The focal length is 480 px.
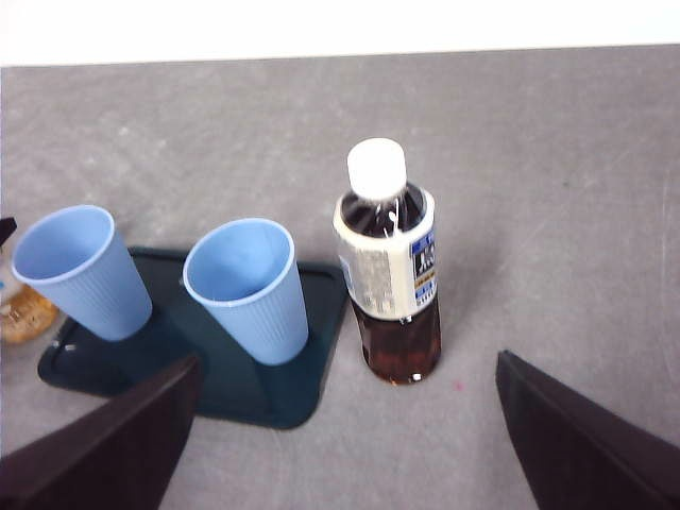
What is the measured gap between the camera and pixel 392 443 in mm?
357

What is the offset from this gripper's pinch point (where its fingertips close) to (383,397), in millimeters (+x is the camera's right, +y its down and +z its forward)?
(26, 85, 257)

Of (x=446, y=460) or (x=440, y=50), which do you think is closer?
(x=446, y=460)

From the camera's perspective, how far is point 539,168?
523 mm

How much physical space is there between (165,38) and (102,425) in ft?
2.69

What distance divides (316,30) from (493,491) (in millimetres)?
649

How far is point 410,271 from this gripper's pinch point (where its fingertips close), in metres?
0.16

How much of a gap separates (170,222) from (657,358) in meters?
0.49

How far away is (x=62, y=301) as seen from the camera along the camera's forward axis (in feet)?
1.26

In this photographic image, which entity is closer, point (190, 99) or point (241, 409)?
point (241, 409)

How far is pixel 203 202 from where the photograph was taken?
562 millimetres

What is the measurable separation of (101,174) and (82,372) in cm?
29.6

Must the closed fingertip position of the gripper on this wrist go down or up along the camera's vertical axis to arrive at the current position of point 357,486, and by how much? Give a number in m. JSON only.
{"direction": "down", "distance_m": 0.135}

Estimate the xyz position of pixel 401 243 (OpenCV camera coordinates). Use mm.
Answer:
(29, -5, 264)

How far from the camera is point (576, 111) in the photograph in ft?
1.89

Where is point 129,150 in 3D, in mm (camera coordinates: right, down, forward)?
(-296, -139, 649)

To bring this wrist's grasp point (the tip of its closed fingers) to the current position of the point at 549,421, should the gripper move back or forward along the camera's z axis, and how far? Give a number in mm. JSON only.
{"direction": "back", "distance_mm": 29}

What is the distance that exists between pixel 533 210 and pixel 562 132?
0.14 meters

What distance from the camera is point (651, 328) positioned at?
38.7 centimetres

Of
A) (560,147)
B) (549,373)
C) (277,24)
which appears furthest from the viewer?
(277,24)

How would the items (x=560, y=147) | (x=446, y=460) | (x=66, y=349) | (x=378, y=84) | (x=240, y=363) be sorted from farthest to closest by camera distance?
(x=378, y=84) → (x=560, y=147) → (x=66, y=349) → (x=240, y=363) → (x=446, y=460)

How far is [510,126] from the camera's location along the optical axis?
575 millimetres

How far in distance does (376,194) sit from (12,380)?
397 mm

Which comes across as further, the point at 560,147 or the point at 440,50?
the point at 440,50

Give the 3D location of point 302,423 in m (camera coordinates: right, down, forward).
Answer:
(-0.036, 0.132, 0.373)

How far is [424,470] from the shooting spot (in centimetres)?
34.2

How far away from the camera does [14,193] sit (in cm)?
62.0
